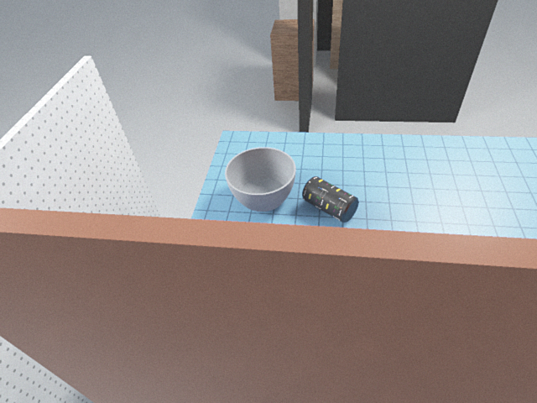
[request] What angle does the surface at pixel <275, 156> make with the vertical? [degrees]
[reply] 8°
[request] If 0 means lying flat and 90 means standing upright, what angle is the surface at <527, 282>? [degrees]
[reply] 90°
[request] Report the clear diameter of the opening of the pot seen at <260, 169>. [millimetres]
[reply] 163 mm
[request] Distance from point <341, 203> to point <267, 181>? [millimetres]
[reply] 231 mm
